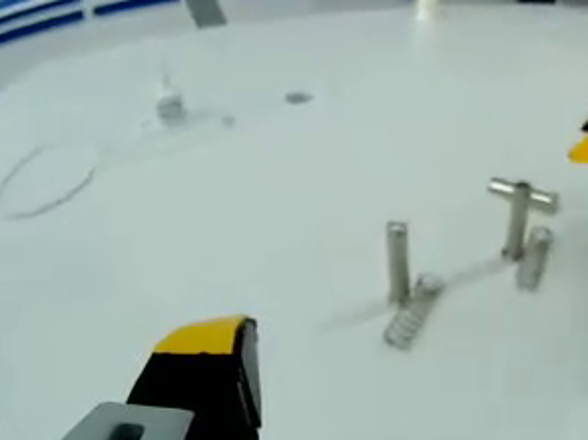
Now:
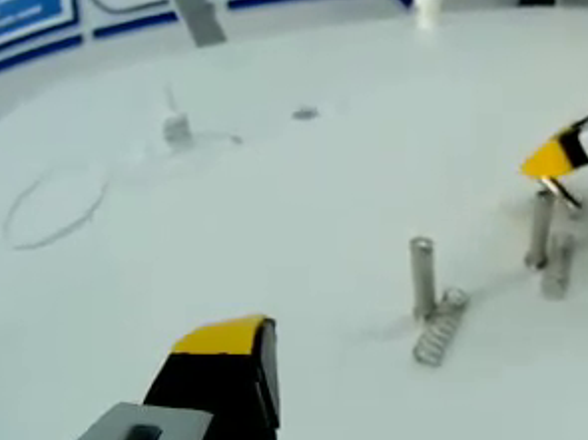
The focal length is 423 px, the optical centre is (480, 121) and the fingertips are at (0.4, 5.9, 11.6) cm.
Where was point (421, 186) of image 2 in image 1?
[404, 173]
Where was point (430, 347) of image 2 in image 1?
[402, 331]
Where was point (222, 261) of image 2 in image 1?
[206, 241]
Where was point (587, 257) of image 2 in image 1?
[563, 252]
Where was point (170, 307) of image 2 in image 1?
[153, 285]
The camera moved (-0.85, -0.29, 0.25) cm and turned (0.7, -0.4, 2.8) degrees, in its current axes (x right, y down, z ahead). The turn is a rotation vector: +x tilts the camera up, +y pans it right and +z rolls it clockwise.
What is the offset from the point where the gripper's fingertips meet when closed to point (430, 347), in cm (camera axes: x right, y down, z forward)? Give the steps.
Match in image 1: (402, 331)
Lens distortion: too large to triangulate
Estimated depth ≈ 20.8 cm
Right of the camera ≈ -2.7 cm
Down from the camera ≈ 12.4 cm
Offset = (right, down, depth) - fingertips = (-2.7, 12.4, 20.8) - (0.4, 5.9, 11.6) = (-3.1, 6.5, 9.2) cm
Between the fingers? no
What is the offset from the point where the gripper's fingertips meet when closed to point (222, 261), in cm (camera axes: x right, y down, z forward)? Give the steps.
Match in image 1: (206, 241)
Lens distortion: too large to triangulate
Estimated depth ≈ 25.6 cm
Right of the camera ≈ -18.9 cm
Down from the camera ≈ 10.3 cm
Offset = (right, down, depth) - fingertips = (-18.9, 10.3, 25.6) - (0.4, 5.9, 11.6) = (-19.3, 4.4, 14.0) cm
Between the fingers? no
